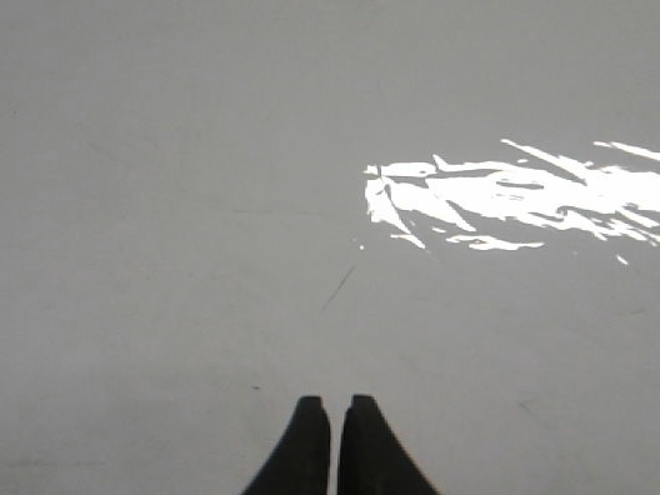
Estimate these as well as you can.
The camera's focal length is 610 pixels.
Q1. What horizontal-and-vertical displacement aligns the gripper with the short thin dark scratch at (350, 271) in inches?
A1. 0.2 inches right, then 0.1 inches up

Q2. Along the approach vector, what's the offset from the TCP to the short thin dark scratch at (350, 271) in inches?
A2. 3.2 inches

